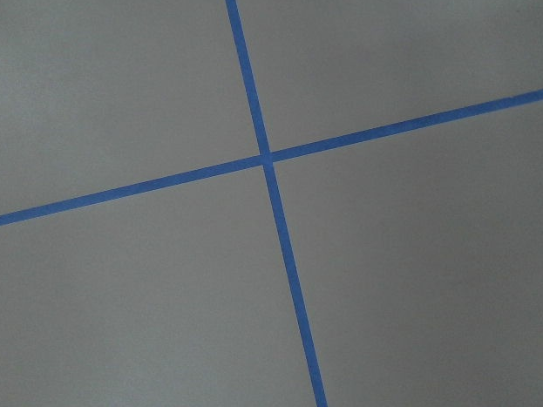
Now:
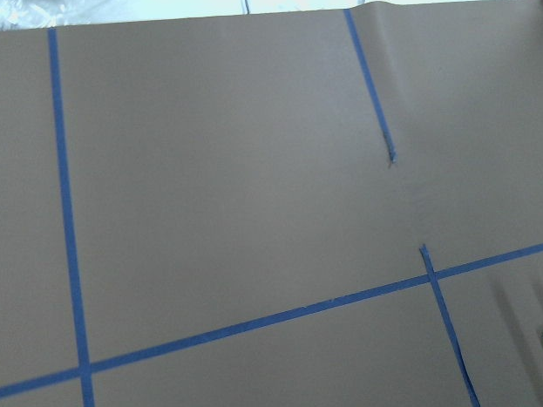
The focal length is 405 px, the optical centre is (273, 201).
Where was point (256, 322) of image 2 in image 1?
[451, 113]
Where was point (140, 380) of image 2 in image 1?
[323, 171]
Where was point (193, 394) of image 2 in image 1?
[379, 187]
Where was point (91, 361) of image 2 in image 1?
[271, 150]
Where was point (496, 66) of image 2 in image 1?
out of view
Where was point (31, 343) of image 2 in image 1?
[213, 131]
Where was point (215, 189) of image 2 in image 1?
out of view
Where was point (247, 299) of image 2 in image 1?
[441, 87]
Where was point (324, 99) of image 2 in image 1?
out of view
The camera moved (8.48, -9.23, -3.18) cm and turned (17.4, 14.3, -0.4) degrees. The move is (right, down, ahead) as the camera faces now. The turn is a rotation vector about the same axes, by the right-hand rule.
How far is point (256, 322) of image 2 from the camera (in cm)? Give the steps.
In image 1: (451, 113)
Lens distortion: small
With the camera's turn undone = (451, 113) rotated by (-17.4, -14.3, 0.4) degrees = (338, 241)
Disparity in x = 338 - 256 = 82 px
Pixels from centre = 338 - 273 = 65 px
Depth = (focal length × move right - pixels from centre × move ahead) / disparity = (405 × 8.48 - 65 × (-3.18)) / 82 = (3434.4 - (-206.7)) / 82 = 3641.1 / 82 = 44.4 cm
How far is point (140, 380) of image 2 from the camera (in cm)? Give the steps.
In image 1: (323, 171)
Lens distortion: small
With the camera's turn undone = (323, 171) rotated by (-17.4, -14.3, 0.4) degrees = (220, 296)
Disparity in y = 296 - 380 = -84 px
Pixels from centre = 296 - 201 = 95 px
Depth = (focal length × move down - pixels from centre × move ahead) / disparity = (405 × (-9.23) - 95 × (-3.18)) / (-84) = (-3738.15 - (-302.1)) / (-84) = -3436.05 / (-84) = 40.9 cm
